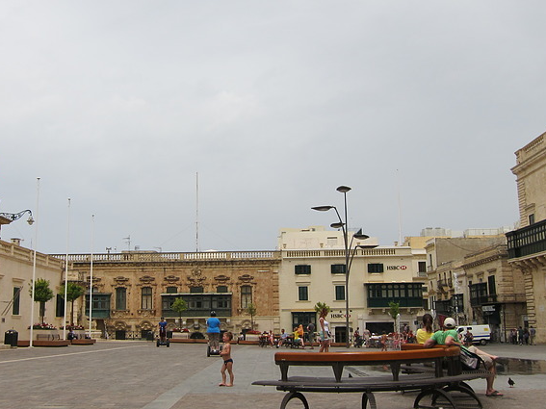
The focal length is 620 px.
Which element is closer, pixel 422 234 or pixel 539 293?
pixel 539 293

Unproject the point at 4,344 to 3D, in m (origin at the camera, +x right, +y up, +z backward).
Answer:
(-14.74, -7.67, -33.33)

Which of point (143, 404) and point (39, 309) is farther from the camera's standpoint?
point (39, 309)

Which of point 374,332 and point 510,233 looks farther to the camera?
point 374,332

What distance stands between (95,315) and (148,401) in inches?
2056

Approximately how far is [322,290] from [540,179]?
79.8 ft

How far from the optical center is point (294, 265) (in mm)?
59674

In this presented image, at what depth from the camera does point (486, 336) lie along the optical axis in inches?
1730

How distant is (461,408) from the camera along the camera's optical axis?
8.83 m

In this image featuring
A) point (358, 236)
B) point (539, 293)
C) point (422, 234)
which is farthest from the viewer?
point (422, 234)

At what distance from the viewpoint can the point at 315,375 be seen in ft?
50.6

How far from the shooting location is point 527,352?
2797 cm

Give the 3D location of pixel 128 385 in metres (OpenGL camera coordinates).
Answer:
(-2.93, -3.67, -12.45)

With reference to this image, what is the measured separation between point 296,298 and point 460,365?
49925 millimetres

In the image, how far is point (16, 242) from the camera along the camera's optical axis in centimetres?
4841

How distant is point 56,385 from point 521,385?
9071 millimetres

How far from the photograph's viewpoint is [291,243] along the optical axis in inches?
2559

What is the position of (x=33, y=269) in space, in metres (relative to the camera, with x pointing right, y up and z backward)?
(-16.00, -4.37, -40.67)

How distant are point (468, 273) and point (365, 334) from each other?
10905mm

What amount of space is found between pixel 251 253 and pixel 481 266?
68.4 feet

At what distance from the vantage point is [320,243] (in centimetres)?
6449

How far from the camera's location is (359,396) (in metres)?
10.6

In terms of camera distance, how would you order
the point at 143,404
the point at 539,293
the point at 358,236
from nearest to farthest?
the point at 143,404 < the point at 358,236 < the point at 539,293
